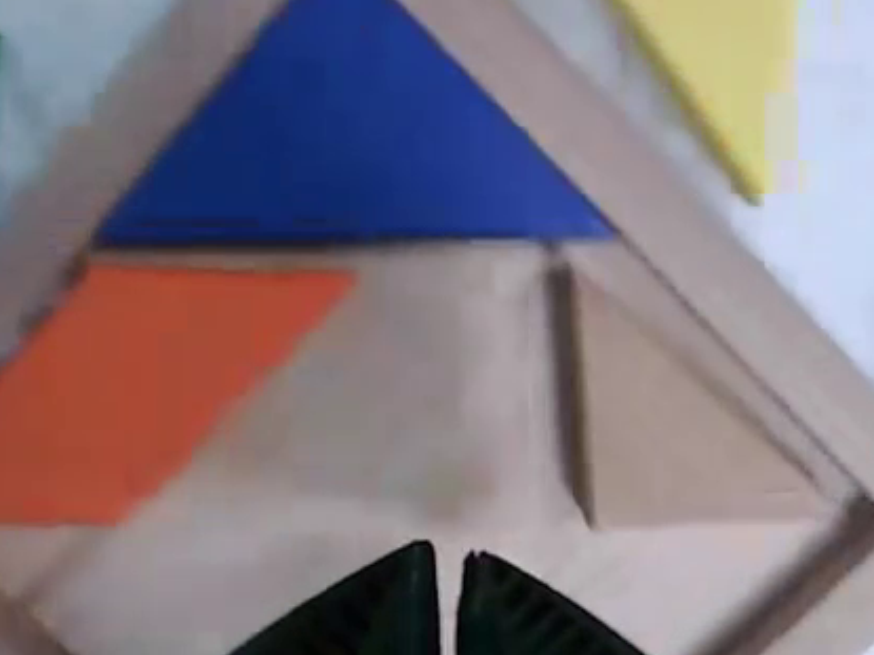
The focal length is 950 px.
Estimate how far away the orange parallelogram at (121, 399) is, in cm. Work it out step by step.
Physical size ~ 2.6 cm
Edge pixels: (42, 321), (186, 463)
Size in the image = sqrt((186 - 42)**2 + (463 - 321)**2) = 202 px
Distance = focal length * physical size / size in the image = 950 * 2.6 / 202 = 12.2 cm
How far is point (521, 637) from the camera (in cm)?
10.6
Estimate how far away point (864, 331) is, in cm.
13.5
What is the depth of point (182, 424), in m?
0.131
